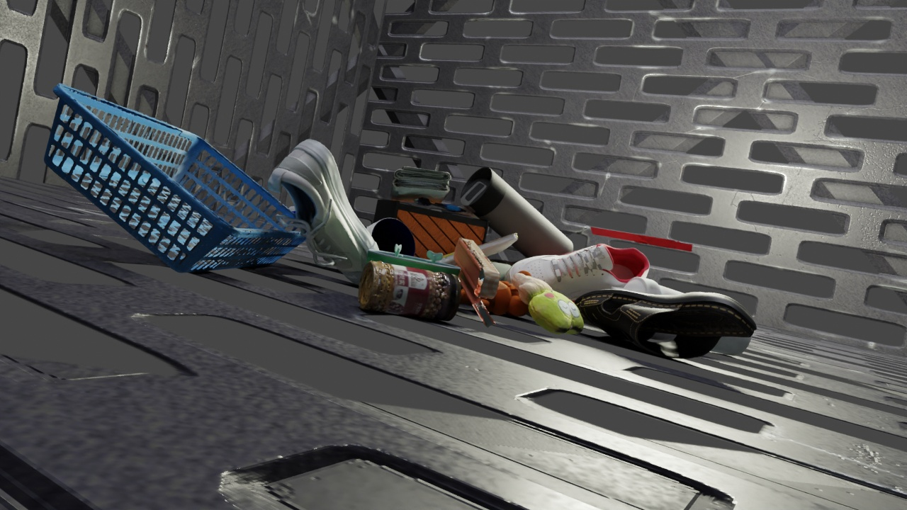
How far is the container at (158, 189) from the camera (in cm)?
86.2
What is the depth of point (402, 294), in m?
0.711
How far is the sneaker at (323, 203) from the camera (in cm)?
87.7
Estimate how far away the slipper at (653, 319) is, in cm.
85.6
